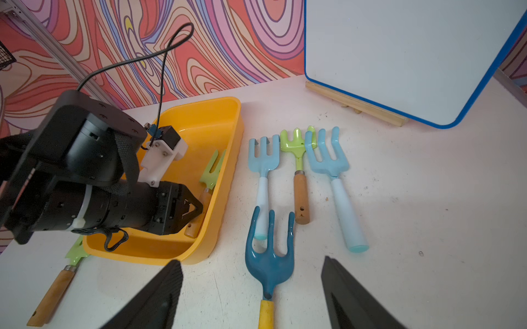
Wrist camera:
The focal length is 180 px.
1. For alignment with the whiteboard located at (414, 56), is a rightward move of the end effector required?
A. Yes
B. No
A
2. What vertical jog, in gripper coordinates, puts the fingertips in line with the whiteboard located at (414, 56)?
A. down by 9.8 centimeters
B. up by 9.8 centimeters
B
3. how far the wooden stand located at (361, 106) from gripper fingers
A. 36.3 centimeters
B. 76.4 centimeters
A
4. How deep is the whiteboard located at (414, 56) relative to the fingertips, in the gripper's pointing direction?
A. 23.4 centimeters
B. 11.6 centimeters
A
